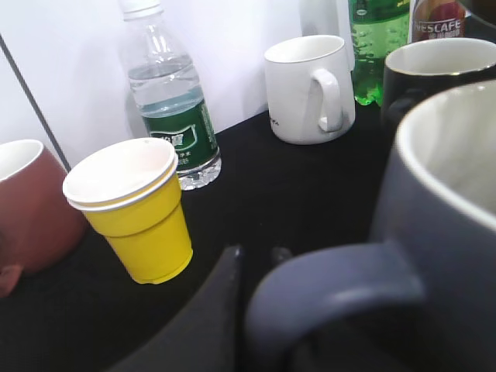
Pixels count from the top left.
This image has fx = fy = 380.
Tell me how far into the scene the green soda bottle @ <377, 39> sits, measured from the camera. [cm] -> Approx. 40.2cm.
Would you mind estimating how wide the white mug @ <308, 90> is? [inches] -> Approx. 3.4in.
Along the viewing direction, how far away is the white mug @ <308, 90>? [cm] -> Approx. 36.0cm.
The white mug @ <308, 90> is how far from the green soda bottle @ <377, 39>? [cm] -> Approx. 10.9cm.
